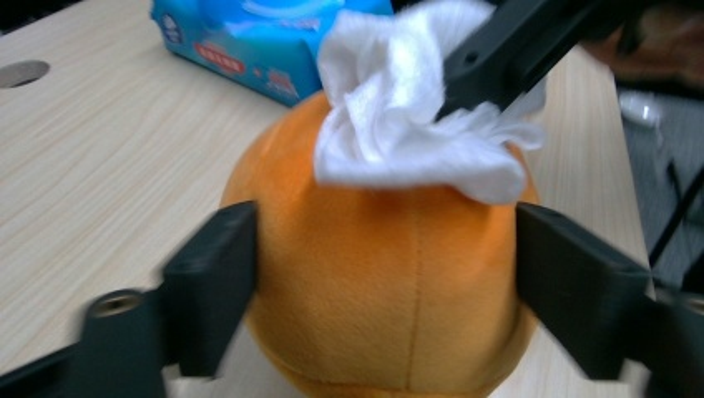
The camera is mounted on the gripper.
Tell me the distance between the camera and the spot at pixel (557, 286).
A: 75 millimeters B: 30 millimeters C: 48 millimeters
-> A: 75 millimeters
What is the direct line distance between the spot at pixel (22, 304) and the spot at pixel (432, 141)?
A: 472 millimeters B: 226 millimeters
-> B: 226 millimeters
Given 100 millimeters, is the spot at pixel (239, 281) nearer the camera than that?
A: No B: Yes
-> B: Yes
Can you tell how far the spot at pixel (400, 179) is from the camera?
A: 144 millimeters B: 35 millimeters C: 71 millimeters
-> C: 71 millimeters
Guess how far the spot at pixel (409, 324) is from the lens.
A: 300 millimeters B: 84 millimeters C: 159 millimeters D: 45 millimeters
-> B: 84 millimeters
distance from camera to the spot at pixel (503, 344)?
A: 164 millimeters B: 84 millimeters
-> B: 84 millimeters
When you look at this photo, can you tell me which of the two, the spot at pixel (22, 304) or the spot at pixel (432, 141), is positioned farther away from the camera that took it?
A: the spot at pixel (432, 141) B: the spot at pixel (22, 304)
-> B: the spot at pixel (22, 304)
